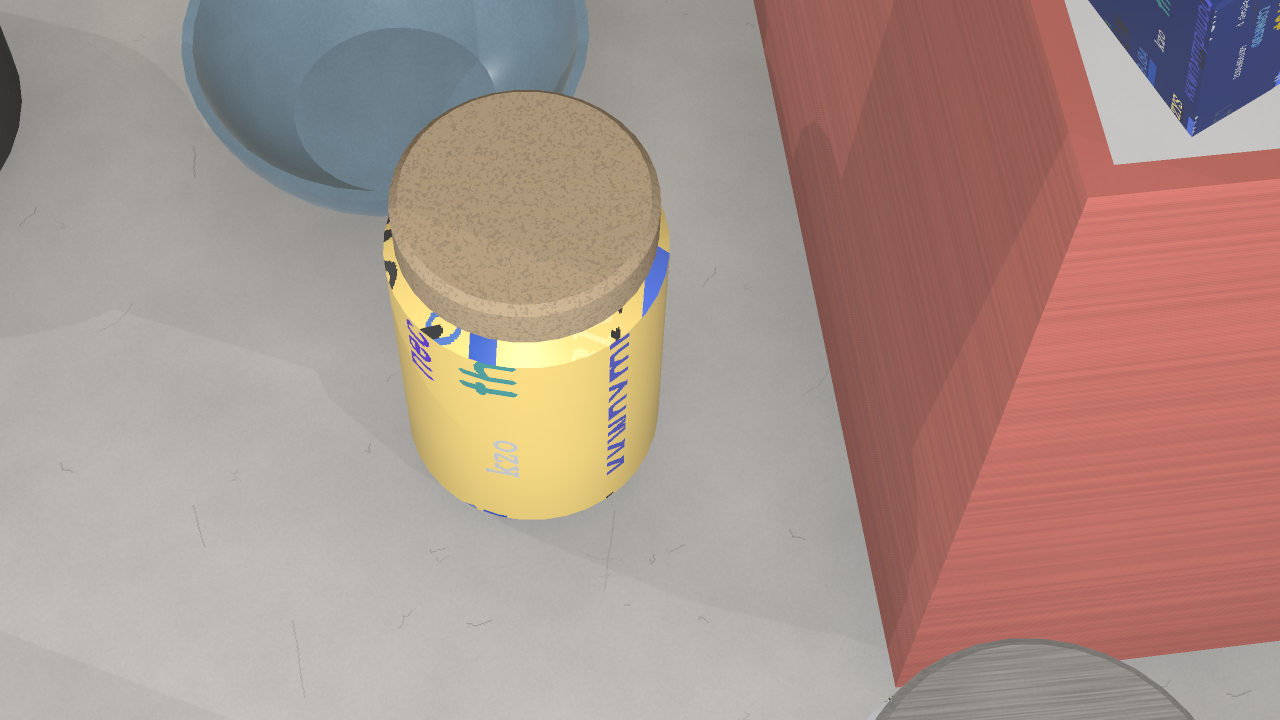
Q1. Tell me the distance between the camera and the bowl at pixel 363,79. Tell me briefly.
A1. Its depth is about 58.9 cm.

Q2. Distance of the jar at pixel 528,300 from the lens? Tell me briefly.
A2. It's roughly 43.5 cm from the lens.

Q3. what is distance between the bowl at pixel 363,79 and the jar at pixel 528,300
Tell me briefly.
A3. ~17.8 cm

Q4. Need depth of the point at 856,615 from the camera. Tell me briefly.
A4. That's 51.6 cm.

Q5. The point at 1233,626 — depth? Tell me briefly.
A5. Close to 50.1 cm.

Q6. What is the distance between the point at 812,354 and the point at 856,615, measured point to point? Tell me briefly.
A6. I get 7.7 cm.

